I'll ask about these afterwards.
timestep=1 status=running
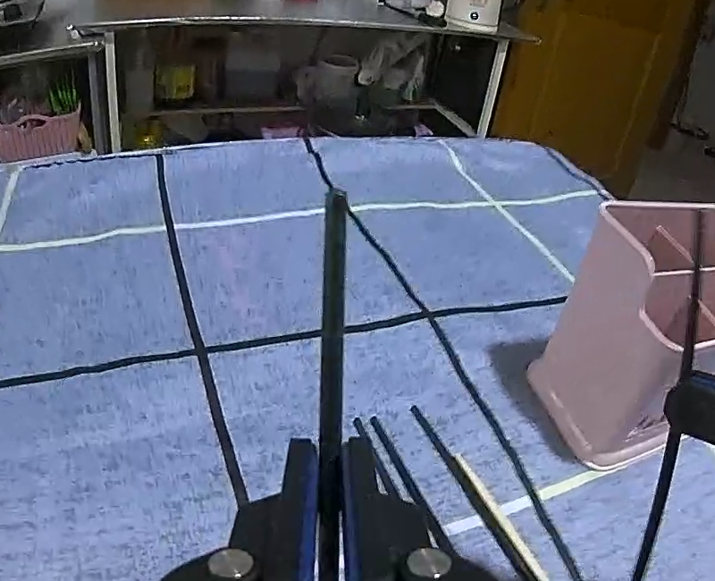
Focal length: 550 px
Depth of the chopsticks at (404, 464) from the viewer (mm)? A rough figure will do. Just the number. 309
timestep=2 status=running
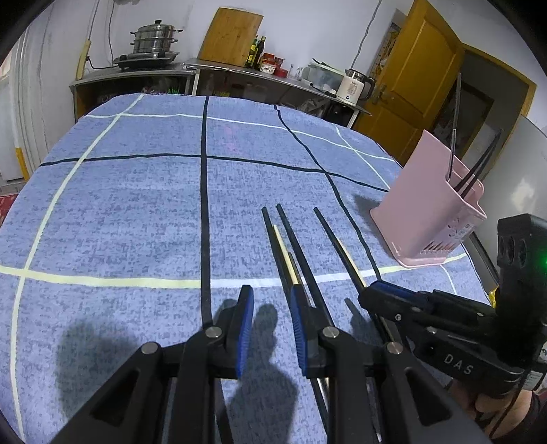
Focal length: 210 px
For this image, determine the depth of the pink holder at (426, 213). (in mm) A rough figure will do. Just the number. 190
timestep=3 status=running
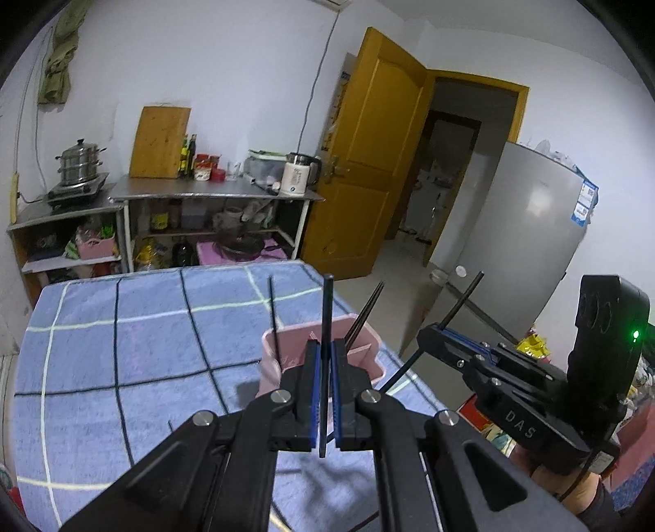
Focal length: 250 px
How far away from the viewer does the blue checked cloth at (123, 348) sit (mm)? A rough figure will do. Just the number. 322
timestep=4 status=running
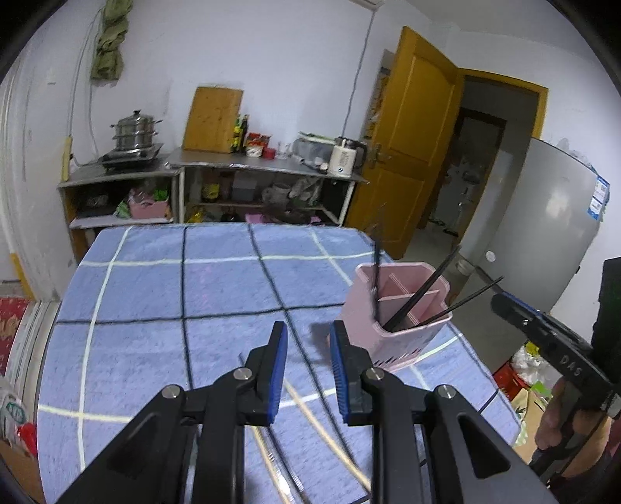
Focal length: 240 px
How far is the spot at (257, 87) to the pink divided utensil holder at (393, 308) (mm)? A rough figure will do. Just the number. 1589
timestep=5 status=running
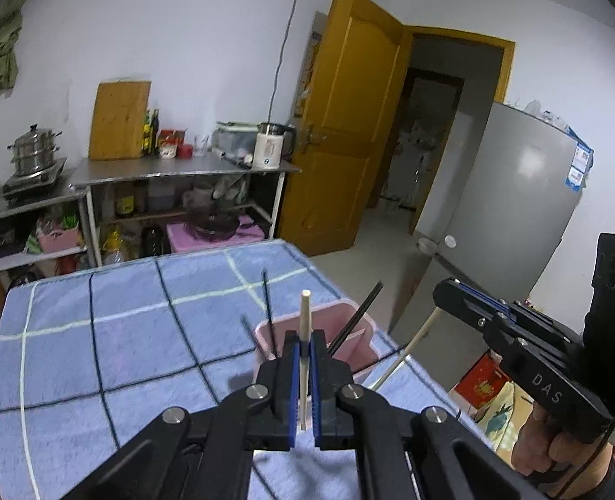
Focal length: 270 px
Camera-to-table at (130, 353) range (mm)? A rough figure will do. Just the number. 341
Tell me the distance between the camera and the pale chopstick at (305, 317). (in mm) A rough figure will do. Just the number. 108
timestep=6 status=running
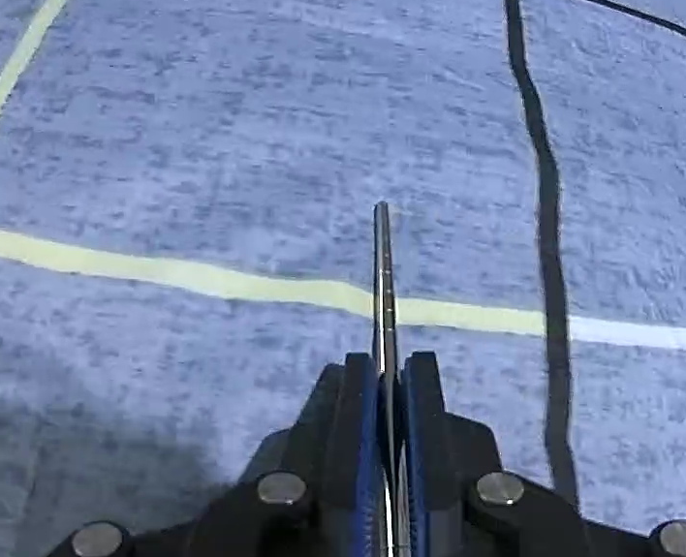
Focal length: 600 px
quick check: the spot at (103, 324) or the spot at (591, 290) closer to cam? spot at (103, 324)
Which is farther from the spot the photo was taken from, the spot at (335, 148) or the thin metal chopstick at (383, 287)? spot at (335, 148)
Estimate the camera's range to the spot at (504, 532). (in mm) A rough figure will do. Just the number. 74
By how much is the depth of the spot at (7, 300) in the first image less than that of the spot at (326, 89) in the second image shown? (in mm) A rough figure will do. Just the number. 896
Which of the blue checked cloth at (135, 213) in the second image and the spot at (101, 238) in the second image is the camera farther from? blue checked cloth at (135, 213) in the second image
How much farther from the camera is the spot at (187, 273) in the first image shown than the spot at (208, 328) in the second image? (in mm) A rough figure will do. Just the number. 333
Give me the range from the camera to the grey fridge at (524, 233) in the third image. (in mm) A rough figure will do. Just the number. 799
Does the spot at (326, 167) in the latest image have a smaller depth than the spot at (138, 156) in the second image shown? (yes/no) Yes
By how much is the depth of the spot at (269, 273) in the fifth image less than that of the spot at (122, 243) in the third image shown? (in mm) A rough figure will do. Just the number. 308
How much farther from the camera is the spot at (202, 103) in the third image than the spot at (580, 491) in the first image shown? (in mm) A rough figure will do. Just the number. 790
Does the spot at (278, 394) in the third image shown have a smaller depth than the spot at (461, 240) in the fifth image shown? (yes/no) Yes
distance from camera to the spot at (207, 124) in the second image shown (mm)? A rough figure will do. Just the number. 311
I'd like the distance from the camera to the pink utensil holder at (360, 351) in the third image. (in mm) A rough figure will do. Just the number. 331
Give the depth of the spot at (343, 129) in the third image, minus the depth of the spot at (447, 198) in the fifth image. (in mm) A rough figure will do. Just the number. -1338
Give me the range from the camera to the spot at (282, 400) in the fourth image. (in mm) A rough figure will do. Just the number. 266
